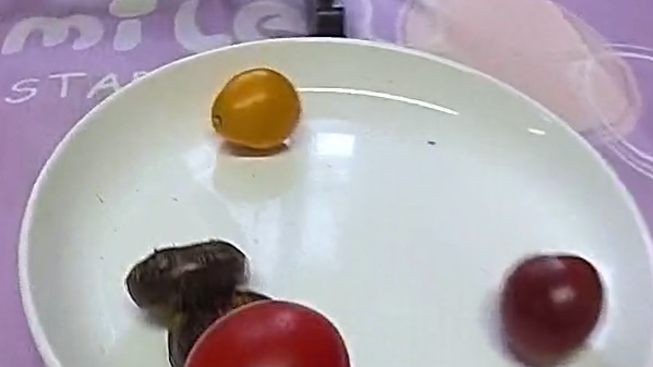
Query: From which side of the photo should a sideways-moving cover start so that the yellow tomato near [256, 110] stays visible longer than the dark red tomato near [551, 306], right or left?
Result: Right
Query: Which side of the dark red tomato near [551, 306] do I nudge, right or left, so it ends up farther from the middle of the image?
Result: Left
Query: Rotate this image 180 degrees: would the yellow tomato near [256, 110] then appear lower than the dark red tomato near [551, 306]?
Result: Yes
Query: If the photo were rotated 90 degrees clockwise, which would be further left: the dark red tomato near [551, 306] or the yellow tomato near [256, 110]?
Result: The dark red tomato
